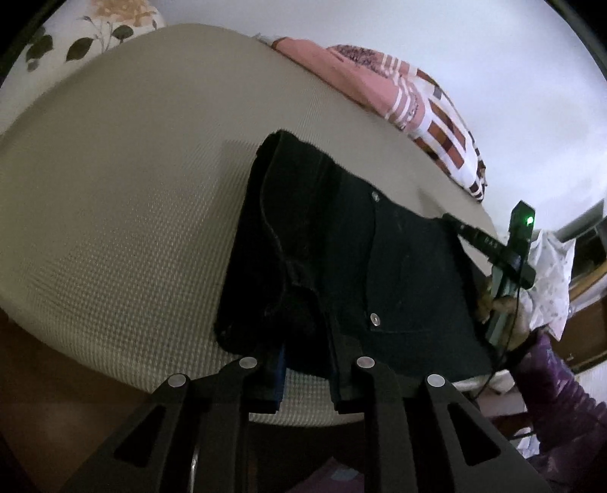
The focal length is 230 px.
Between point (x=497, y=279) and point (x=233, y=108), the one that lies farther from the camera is point (x=497, y=279).
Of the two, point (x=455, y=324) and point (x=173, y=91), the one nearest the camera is point (x=173, y=91).
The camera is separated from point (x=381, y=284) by 179 mm.
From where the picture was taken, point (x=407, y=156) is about 399 mm away.
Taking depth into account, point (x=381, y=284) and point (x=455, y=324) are 152 mm apart.
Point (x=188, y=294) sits 128 mm from the camera.
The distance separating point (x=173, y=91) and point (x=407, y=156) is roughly 412 mm.
